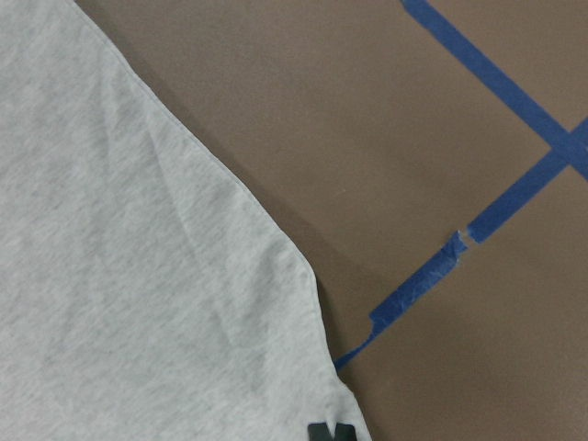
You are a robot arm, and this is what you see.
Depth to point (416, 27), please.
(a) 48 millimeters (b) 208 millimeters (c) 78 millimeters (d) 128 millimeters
b
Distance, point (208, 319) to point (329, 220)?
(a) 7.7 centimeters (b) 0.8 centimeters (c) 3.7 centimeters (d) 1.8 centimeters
a
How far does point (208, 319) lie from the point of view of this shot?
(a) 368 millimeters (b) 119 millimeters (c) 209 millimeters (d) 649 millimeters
c
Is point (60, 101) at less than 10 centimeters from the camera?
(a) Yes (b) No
b
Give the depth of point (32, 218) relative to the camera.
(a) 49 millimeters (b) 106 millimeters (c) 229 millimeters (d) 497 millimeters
c
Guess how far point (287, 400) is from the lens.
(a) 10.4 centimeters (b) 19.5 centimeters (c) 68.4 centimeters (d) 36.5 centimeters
b
